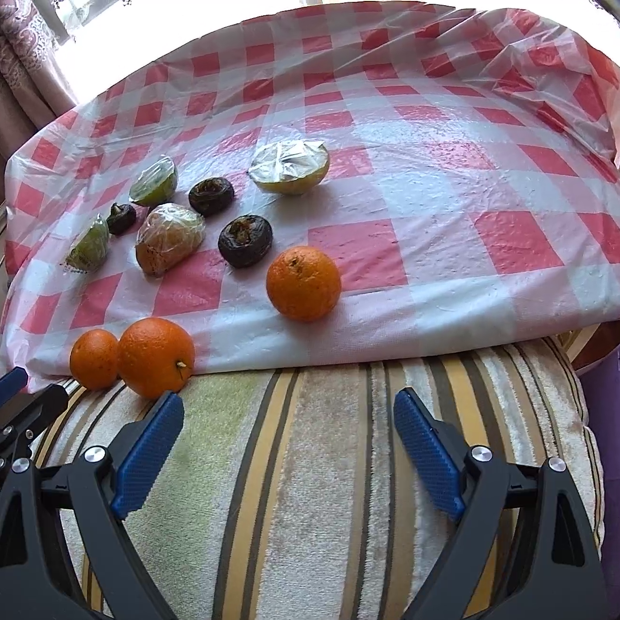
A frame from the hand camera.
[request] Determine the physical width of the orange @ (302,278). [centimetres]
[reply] Around 3.7 cm across.
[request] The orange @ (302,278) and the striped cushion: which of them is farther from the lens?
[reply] The orange is further away.
